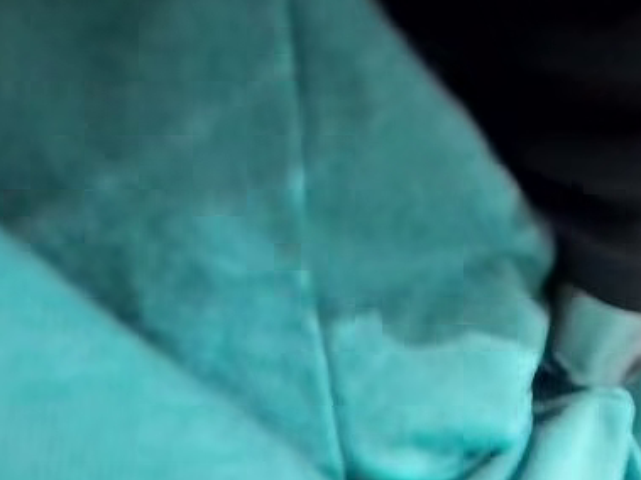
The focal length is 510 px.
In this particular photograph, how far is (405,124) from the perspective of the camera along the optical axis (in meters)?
0.073

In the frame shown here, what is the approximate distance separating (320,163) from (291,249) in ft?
0.042

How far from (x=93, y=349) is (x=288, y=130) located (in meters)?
0.037

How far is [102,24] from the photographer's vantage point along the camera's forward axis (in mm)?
67

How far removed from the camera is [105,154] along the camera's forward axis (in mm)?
71

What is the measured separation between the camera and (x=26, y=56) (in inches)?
2.65

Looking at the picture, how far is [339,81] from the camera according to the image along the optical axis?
0.072m

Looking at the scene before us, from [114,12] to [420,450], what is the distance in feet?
0.235

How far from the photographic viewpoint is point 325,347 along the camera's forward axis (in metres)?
0.073

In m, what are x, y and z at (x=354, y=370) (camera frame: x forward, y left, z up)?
(0.073, -0.005, -0.019)

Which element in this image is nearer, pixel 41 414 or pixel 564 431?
pixel 41 414

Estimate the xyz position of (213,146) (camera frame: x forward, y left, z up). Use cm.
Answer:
(7.1, 1.4, 1.2)

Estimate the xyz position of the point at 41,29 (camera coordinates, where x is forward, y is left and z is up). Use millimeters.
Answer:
(67, 33, 25)

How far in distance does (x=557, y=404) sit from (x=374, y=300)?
4.6 centimetres

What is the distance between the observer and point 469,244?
0.076 meters

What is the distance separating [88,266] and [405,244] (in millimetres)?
44

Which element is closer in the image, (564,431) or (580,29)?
(580,29)

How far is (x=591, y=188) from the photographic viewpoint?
0.243ft

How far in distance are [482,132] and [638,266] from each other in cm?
3.4

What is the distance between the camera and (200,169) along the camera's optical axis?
0.234ft
